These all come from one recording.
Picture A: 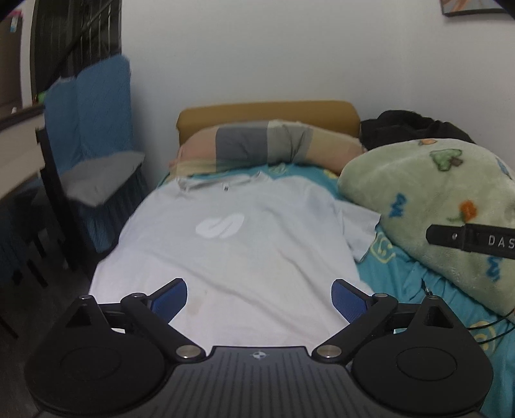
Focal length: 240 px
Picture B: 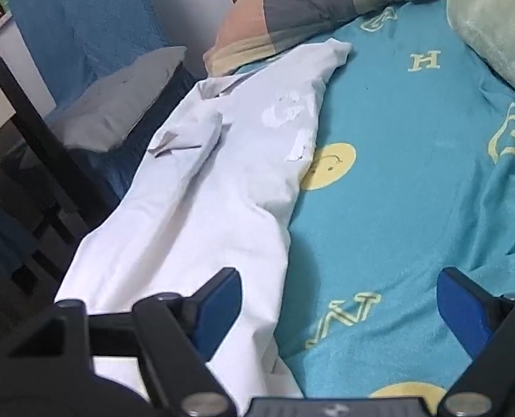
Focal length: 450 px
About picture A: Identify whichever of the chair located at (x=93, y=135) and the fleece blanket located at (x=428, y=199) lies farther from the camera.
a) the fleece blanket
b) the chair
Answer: b
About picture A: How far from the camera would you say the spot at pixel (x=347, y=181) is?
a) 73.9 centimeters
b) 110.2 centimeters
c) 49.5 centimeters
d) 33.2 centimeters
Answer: c
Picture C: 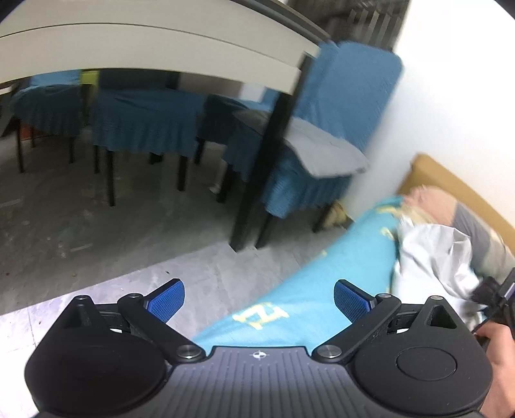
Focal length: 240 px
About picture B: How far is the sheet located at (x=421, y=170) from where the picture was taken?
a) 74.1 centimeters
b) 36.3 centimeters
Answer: b
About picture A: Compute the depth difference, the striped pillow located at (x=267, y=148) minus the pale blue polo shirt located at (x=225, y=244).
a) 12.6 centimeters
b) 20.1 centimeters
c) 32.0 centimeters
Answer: c
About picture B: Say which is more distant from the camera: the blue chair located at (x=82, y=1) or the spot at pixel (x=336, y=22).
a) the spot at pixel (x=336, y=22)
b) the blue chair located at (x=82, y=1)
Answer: b
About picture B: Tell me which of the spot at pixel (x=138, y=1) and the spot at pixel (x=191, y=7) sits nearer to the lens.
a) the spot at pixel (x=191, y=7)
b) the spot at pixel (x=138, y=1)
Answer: b
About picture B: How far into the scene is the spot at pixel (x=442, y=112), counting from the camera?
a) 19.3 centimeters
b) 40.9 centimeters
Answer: b
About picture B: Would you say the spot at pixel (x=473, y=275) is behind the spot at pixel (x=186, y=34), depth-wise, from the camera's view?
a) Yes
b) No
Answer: b
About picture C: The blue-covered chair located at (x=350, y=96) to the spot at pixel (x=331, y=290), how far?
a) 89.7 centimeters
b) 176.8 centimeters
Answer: a
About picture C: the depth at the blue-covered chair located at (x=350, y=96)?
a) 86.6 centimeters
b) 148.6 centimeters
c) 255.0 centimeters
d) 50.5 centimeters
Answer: a
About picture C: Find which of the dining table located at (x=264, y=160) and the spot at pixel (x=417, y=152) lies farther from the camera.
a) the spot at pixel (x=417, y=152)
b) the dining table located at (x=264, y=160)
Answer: a
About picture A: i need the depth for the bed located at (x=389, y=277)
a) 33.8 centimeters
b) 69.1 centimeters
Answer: a
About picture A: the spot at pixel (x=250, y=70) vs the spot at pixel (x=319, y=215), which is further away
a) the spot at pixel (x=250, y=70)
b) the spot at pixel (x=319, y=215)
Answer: a
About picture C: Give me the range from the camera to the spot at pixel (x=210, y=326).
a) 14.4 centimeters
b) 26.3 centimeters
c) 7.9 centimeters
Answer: b
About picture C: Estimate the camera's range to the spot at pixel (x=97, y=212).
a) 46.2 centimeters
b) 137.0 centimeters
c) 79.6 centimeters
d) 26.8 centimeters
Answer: c
